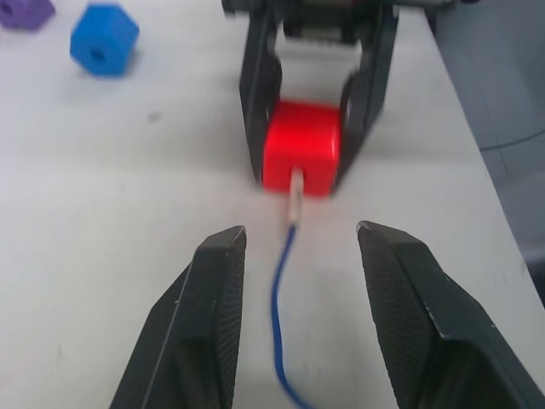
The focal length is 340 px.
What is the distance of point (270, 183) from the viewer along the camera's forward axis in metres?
0.149

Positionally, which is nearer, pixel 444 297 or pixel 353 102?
pixel 444 297

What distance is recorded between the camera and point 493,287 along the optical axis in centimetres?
13.0

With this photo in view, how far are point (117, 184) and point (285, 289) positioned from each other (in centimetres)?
9.3

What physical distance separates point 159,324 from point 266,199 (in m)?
0.094

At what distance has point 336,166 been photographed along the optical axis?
0.137 metres

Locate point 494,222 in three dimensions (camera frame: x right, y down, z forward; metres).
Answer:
(0.098, 0.008, 0.147)

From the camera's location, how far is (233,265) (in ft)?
0.250

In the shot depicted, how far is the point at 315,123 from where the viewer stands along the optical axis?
0.461 ft

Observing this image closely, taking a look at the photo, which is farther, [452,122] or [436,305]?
[452,122]

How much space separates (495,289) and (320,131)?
0.092m

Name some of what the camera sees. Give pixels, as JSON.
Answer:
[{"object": "lace", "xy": [278, 333]}]

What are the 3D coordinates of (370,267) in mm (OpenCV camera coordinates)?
(26, 17, 91)

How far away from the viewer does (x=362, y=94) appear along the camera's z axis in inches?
5.26

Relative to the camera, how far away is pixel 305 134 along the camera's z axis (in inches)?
5.40

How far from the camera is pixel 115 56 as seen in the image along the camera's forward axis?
0.612ft

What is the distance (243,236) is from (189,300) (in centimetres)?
3.7

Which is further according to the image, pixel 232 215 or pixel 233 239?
pixel 232 215
